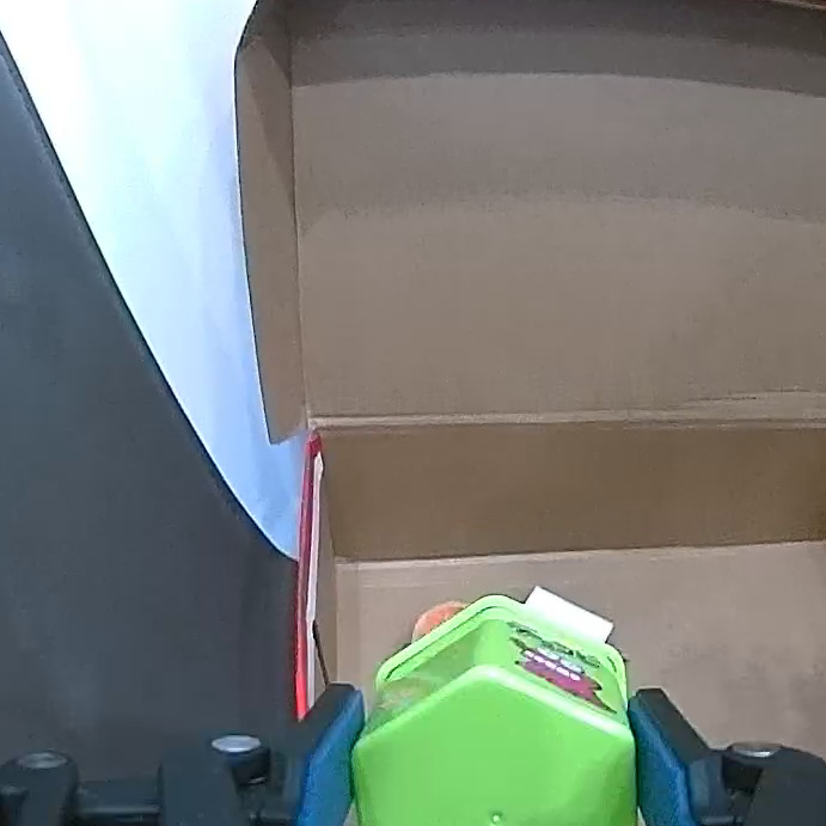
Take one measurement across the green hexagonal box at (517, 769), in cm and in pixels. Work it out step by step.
Real size ~ 4.1 cm
Opposite edges: (353, 775), (633, 766)
Size in the image = sqrt((633 - 353)**2 + (775 - 766)**2) = 280 px
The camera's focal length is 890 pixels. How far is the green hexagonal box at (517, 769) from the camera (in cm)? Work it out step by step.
Distance from the camera = focal length * real size / size in the image = 890 * 4.1 / 280 = 13.0 cm
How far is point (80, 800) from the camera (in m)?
0.10
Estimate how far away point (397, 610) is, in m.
0.46
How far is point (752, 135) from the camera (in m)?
0.33
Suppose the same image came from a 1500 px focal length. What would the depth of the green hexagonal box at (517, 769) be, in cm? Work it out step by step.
Distance from the camera = focal length * real size / size in the image = 1500 * 4.1 / 280 = 22.0 cm
